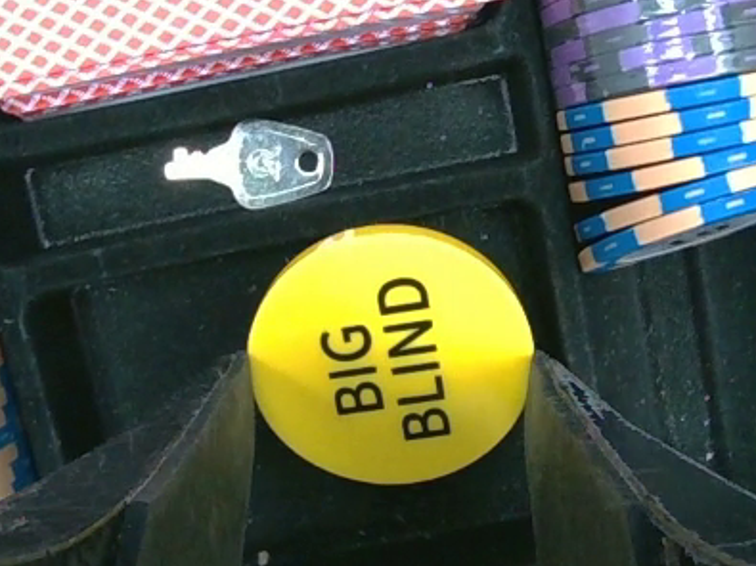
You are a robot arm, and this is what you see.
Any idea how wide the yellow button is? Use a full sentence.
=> Width-wise, the yellow button comes in at 4.8 cm.
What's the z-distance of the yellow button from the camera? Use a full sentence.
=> In camera coordinates, the yellow button has a depth of 14.1 cm.
